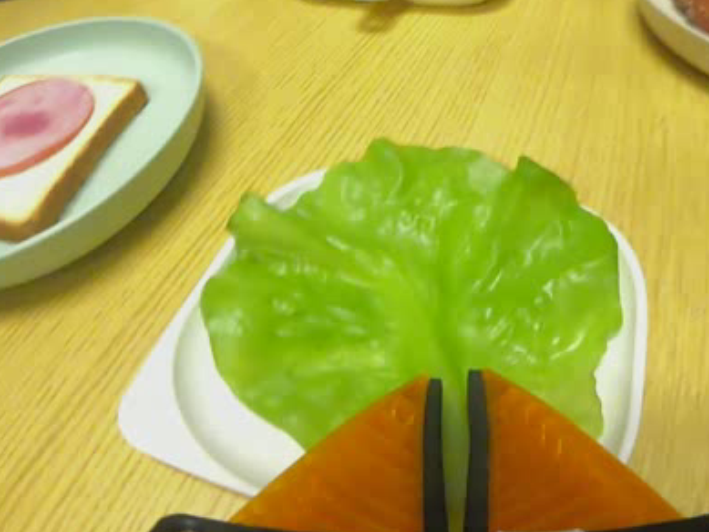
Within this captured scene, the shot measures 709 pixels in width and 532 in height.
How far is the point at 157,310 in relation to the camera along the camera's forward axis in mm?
202

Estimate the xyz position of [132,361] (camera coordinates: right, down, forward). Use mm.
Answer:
(-74, 39, 187)

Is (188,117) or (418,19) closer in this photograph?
(188,117)

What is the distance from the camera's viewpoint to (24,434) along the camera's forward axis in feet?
0.547

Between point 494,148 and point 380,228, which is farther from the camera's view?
point 494,148

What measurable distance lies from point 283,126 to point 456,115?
0.083m

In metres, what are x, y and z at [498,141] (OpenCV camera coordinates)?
(0.064, -0.063, 0.255)

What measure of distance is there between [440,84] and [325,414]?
8.34 inches

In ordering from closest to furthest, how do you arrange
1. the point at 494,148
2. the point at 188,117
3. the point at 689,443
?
the point at 689,443, the point at 188,117, the point at 494,148

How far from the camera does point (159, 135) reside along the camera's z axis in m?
0.258

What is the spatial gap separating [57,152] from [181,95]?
0.234 ft

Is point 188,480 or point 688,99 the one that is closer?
point 188,480

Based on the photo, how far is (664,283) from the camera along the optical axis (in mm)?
190

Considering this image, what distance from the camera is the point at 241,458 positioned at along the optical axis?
6.19 inches

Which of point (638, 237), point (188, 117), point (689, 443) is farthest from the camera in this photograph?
point (188, 117)

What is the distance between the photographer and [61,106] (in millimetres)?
255

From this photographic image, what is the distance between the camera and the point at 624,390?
0.516ft

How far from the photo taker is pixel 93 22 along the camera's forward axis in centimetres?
30.5

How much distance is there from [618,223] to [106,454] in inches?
7.97

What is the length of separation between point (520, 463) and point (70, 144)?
0.742 ft

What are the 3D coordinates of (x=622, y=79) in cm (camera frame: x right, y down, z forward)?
(14.4, -11.2, 28.3)

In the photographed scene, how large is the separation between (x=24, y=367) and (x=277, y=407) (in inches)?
3.86

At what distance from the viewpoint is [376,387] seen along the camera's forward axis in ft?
0.507
